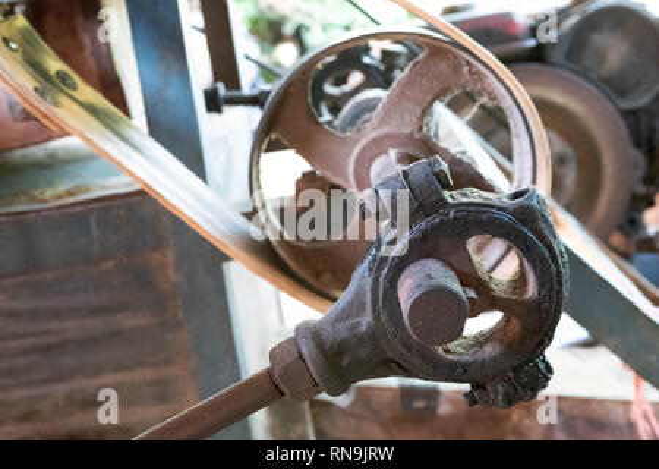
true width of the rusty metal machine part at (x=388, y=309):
18.5 centimetres
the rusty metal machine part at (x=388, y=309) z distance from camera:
71.7 centimetres
